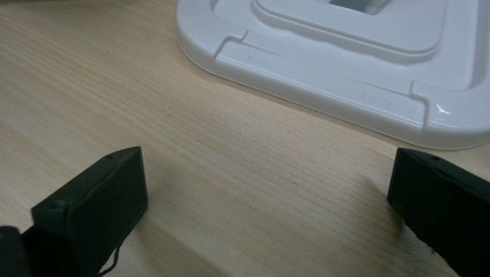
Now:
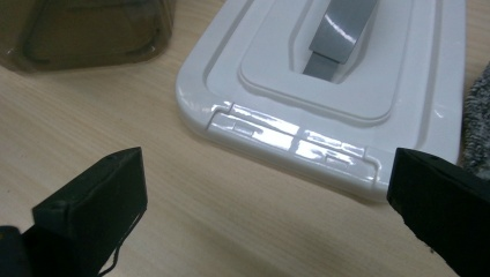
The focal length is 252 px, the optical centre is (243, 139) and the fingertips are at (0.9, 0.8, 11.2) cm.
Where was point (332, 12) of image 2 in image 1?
out of view
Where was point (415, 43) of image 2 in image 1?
out of view
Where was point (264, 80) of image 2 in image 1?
[284, 9]
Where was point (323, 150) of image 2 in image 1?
[357, 86]
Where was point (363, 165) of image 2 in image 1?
[409, 102]
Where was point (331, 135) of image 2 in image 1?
[367, 70]
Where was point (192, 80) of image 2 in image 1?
[196, 6]
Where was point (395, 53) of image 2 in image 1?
out of view
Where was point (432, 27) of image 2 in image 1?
out of view
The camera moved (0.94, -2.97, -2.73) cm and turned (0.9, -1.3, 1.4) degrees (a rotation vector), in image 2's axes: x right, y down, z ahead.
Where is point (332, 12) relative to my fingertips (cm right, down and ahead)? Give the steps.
Match in image 1: out of view, so can't triangulate
Depth by eye ≈ 14.7 cm
Right of the camera = (x − centre x) × depth / focal length = (332 − 243) × 14.7 / 252 = 5.2 cm
Down from the camera = (y − centre y) × depth / focal length = (12 − 139) × 14.7 / 252 = -7.4 cm
Offset = (right, down, depth) − fingertips = (5.2, -7.4, 14.7) − (0.9, 0.8, 11.2) = (4.3, -8.2, 3.5) cm
Is that point where the fingertips would close? no
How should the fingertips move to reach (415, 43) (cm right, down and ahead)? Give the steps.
Match in image 1: out of view, so can't triangulate
Depth by eye ≈ 17.4 cm
Right of the camera = (x − centre x) × depth / focal length = (415 − 243) × 17.4 / 252 = 11.9 cm
Down from the camera = (y − centre y) × depth / focal length = (43 − 139) × 17.4 / 252 = -6.6 cm
Offset = (right, down, depth) − fingertips = (11.9, -6.6, 17.4) − (0.9, 0.8, 11.2) = (11.0, -7.4, 6.2) cm
Is that point where the fingertips would close? no
